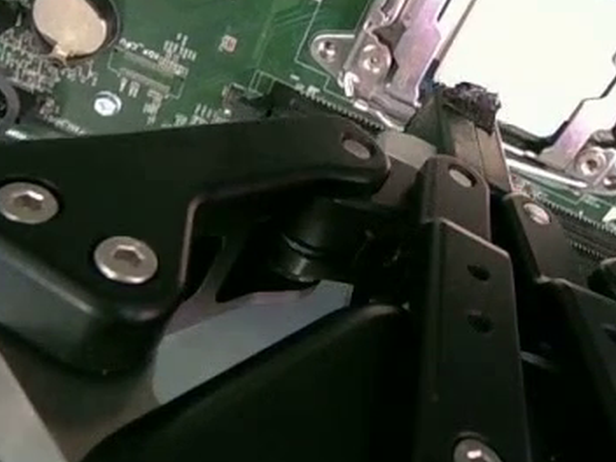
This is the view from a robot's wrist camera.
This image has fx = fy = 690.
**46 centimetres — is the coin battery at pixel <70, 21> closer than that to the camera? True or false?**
True

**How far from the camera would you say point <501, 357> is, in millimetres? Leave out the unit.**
78

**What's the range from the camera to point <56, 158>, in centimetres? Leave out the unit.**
8.4

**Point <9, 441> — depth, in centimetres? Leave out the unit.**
7.6

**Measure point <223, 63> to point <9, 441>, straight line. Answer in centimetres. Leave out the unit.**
14.1

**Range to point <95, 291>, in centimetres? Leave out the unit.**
7.1

